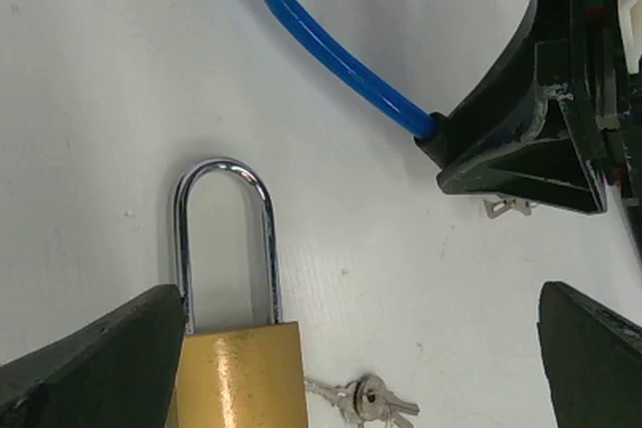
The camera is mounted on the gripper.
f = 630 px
How far does the padlock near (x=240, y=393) sit from the gripper fingertips?
(A) 108 millimeters (B) 445 millimeters (C) 219 millimeters
Answer:
A
left/right distance from the fingertips to the shackle
(A) 60 millimeters left (B) 60 millimeters right
Answer:
A
Along the tool's pointing axis, how far past the tip is the shackle?
(A) 54 millimeters (B) 100 millimeters
Answer:
B
